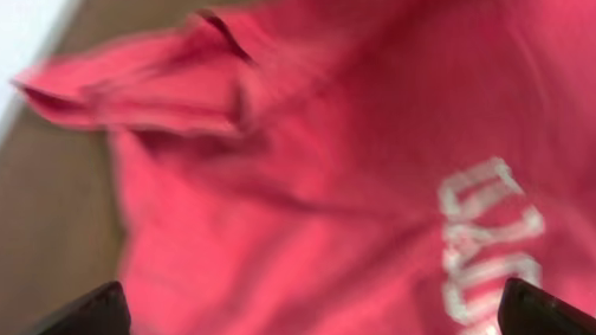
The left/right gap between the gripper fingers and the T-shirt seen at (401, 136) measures four centimetres right.
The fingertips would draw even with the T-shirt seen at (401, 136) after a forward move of ten centimetres.
